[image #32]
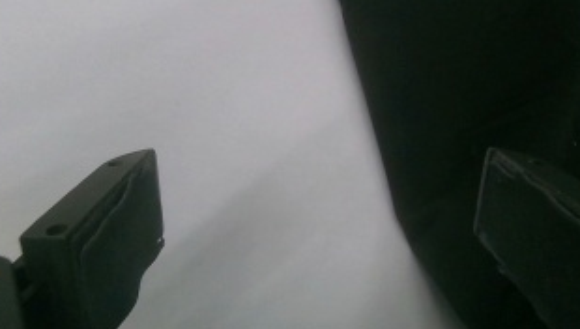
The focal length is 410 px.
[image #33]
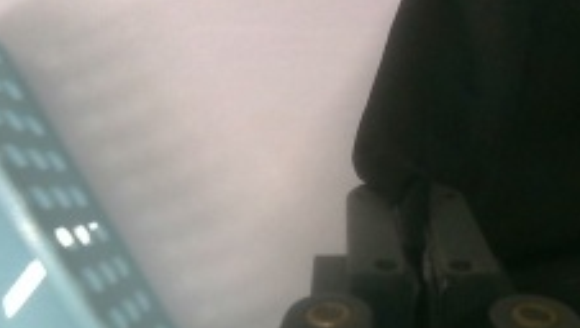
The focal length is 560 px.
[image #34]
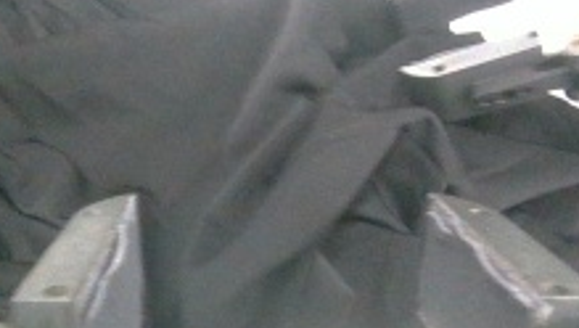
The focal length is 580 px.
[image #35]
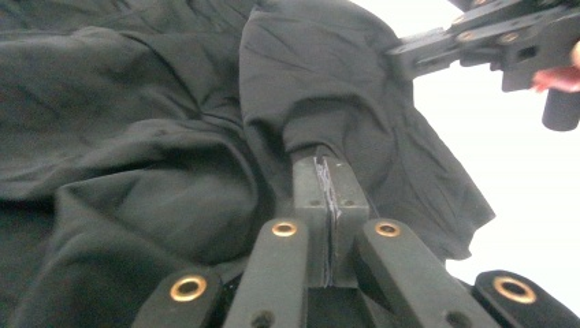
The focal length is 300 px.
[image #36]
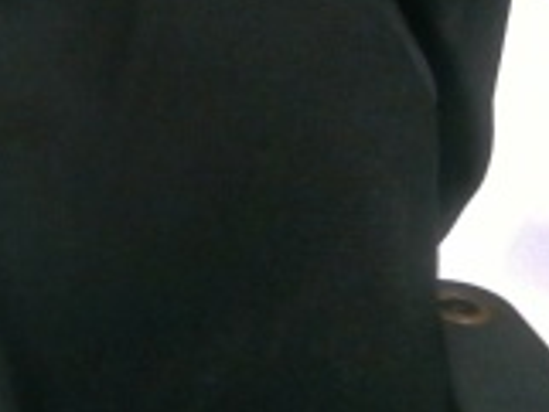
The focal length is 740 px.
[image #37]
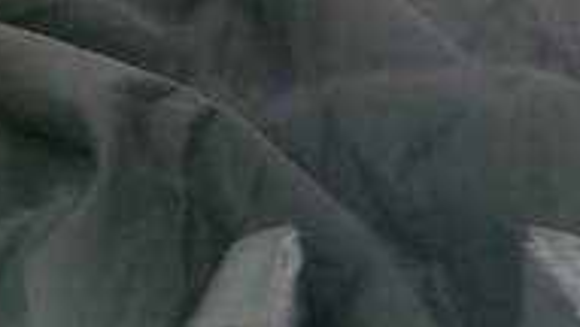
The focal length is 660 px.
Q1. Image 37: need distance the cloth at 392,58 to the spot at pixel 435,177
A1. 3.9 centimeters

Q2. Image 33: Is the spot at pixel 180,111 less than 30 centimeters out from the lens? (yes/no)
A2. yes

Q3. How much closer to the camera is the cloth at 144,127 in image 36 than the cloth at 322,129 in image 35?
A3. 8.3 centimeters

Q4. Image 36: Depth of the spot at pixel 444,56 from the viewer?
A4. 8.5 centimeters

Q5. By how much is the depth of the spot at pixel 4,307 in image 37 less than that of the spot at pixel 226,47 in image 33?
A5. 9.9 centimeters

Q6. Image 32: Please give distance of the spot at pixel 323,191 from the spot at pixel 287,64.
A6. 5.9 centimeters

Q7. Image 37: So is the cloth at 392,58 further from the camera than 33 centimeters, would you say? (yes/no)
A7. no

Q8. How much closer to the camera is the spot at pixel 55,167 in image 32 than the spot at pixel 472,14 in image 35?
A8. 5.7 centimeters

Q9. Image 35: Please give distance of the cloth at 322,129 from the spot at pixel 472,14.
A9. 14.2 centimeters

